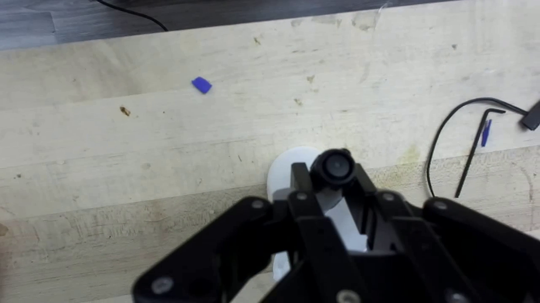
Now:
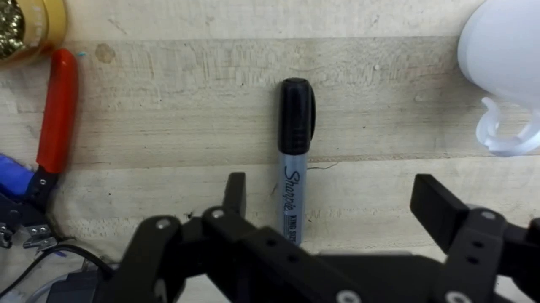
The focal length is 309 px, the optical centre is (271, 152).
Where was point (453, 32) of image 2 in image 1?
[261, 181]
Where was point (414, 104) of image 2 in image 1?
hidden
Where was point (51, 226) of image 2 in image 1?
out of view
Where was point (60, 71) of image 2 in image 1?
out of view
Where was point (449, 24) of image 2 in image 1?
[255, 177]
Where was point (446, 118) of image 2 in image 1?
hidden
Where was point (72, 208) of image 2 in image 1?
out of view
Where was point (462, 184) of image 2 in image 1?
hidden
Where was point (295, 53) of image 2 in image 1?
[146, 210]
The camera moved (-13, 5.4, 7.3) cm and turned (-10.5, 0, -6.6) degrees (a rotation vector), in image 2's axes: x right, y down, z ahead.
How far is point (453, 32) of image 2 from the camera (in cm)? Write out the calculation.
Match in image 1: (261, 181)
Lens distortion: small
Without the rotation = (261, 181) rotated by (10.5, 0, 6.6) degrees = (261, 123)
Shift in x = 261 - 453 = -192 px
Pixels from centre = 261 - 271 = -10 px
Depth = (focal length * move right - pixels from centre * move ahead) / shift = (309 * (-13) - (-10) * 7.3) / (-192) = (-4017 - (-73)) / (-192) = -3944 / (-192) = 20.5 cm
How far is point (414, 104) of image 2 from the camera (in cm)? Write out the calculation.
Match in image 1: hidden, so can't triangulate
Depth by eye ~ 22.6 cm
